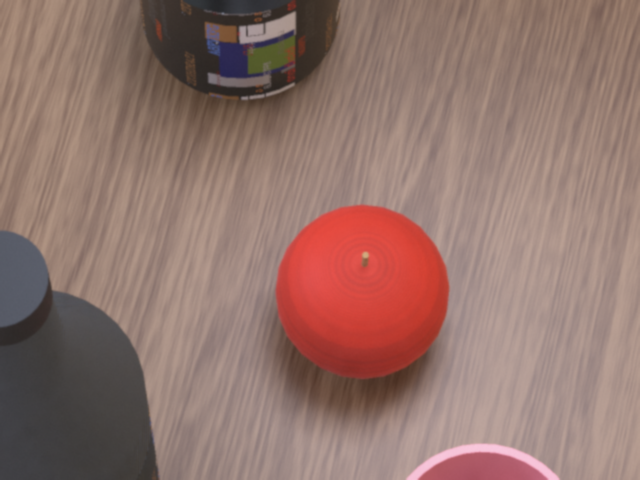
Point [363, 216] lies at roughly 106.4 cm from the camera.
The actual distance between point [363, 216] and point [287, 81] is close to 9.3 cm.
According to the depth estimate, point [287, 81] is 113.2 cm from the camera.
